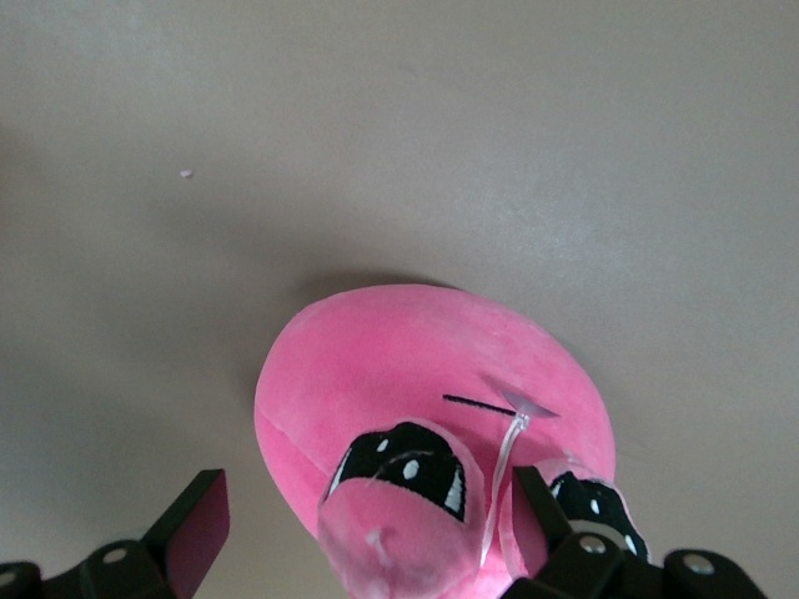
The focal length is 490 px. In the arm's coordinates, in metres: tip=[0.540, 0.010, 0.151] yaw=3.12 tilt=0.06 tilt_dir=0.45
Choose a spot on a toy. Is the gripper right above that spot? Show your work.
Toy: pixel (425, 373)
Going straight down, the gripper lands at: (370, 477)
Gap right in the image: about 0.018 m
Gap up in the image: about 0.026 m
Image right, in the arm's axes = (cos(yaw), sin(yaw)) = (cos(3.12), sin(3.12)) = (-1.000, 0.022)
Image up, in the arm's axes = (-sin(yaw), cos(yaw)) = (-0.022, -1.000)
Move = gap right * image right + gap up * image up = 0.018 * (-1.000, 0.022) + 0.026 * (-0.022, -1.000) = (-0.019, -0.026) m
New position = tip + move = (0.540, 0.010) + (-0.019, -0.026) = (0.521, -0.016) m
Distance to move = sqrt((-0.019)^2 + (-0.026)^2) = 0.032 m
Lined up (within 0.02 m)? 0.032 >= 0.02, so no
